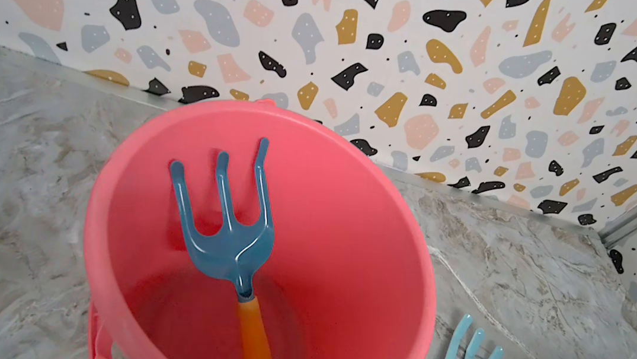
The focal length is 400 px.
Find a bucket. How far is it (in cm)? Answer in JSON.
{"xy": [346, 279], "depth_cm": 33.7}
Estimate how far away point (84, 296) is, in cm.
34.0
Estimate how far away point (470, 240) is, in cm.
58.8
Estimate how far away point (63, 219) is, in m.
0.37
